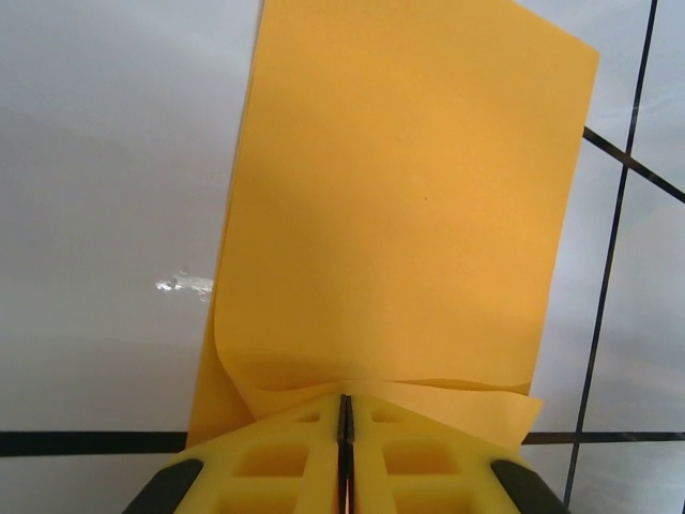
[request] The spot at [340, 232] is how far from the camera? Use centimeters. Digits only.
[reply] 9.3
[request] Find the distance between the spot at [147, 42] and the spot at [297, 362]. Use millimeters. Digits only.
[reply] 66
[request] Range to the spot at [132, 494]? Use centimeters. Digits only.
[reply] 7.5
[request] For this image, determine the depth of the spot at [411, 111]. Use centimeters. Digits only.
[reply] 10.1
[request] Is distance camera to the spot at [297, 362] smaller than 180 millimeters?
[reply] yes
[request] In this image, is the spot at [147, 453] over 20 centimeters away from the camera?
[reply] no
